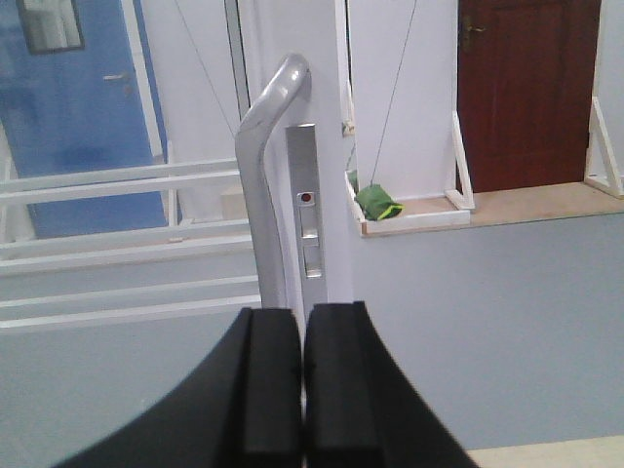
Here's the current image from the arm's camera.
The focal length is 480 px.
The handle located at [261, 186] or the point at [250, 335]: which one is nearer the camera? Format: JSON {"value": "point at [250, 335]"}
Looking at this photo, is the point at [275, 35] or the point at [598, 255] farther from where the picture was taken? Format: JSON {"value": "point at [598, 255]"}
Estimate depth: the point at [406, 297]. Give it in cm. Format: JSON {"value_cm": 210}
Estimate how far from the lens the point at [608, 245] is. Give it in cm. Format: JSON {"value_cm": 236}
